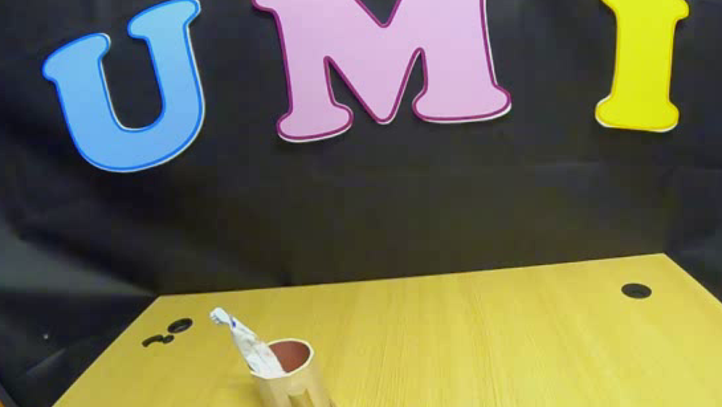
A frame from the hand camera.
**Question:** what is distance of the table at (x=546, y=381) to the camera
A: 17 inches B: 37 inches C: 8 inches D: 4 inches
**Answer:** A: 17 inches

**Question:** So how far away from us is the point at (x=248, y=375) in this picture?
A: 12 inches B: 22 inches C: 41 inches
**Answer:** B: 22 inches

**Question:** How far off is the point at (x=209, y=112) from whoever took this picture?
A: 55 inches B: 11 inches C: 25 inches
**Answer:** C: 25 inches

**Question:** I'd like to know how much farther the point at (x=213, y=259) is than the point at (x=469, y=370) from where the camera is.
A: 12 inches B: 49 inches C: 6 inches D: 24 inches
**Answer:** A: 12 inches

